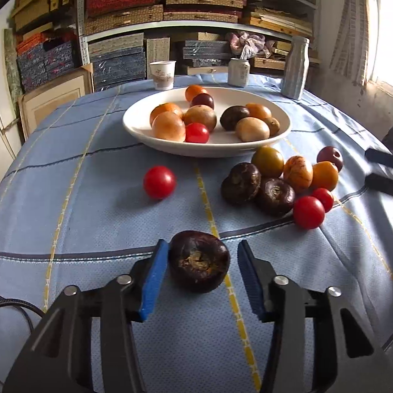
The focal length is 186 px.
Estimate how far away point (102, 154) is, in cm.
23.4
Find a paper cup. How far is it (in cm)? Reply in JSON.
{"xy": [162, 74], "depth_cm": 41.2}
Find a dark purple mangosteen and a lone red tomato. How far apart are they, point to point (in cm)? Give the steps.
Dark purple mangosteen: pixel (199, 261), depth ≈ 11.2 cm
Lone red tomato: pixel (160, 181), depth ≈ 16.1 cm
Gap in the image plane ≈ 6.5 cm
Depth gap = 16.1 - 11.2 = 4.9 cm
Total distance = √(gap in the image plane² + depth gap²) = √(6.5² + 4.9²) = 8.1 cm
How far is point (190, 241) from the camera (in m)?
0.120
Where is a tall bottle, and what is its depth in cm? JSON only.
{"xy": [294, 68], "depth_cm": 39.3}
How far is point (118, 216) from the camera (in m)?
0.165
